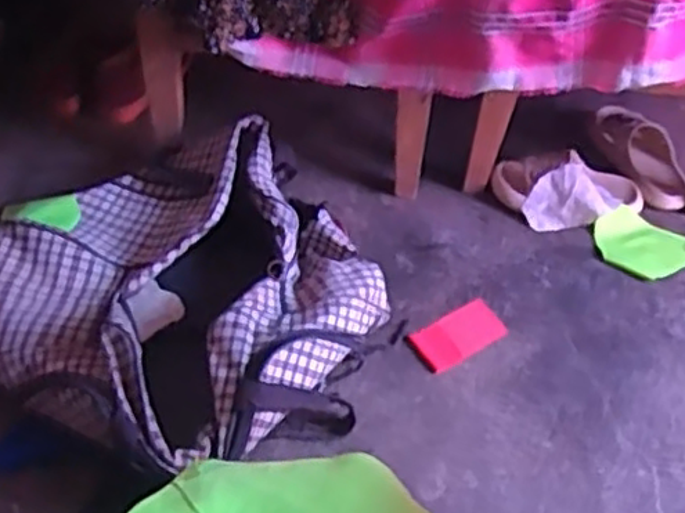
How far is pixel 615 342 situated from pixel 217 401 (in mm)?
511

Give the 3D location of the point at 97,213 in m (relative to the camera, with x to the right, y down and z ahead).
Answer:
(-0.296, -0.051, 1.045)

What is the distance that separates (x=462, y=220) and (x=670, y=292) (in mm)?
296

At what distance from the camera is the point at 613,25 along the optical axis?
35.66 inches

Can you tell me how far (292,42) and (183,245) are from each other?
0.873 ft

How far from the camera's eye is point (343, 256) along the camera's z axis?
1.051 meters

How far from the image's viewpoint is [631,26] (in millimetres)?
880

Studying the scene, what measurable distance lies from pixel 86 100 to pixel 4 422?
1.551 feet

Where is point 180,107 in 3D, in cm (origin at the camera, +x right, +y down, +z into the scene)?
(-20.4, -18.8, 109.4)

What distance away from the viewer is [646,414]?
3.284ft

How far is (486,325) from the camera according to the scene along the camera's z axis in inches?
42.28

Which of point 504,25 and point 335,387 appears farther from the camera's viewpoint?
point 335,387

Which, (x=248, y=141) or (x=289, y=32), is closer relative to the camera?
(x=289, y=32)

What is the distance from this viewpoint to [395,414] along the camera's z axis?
976 millimetres

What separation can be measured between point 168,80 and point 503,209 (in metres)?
0.481

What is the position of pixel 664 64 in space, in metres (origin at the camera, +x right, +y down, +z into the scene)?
(0.343, -0.205, 0.905)

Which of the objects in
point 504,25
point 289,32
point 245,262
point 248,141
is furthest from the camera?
point 245,262

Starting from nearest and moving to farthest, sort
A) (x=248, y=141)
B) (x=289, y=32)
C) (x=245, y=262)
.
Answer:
(x=289, y=32)
(x=248, y=141)
(x=245, y=262)

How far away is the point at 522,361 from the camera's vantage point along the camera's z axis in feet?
3.425

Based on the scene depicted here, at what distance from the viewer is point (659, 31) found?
877 millimetres

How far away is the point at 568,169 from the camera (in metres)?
1.176

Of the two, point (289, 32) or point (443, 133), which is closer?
point (289, 32)

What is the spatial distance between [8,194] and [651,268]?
0.859 metres
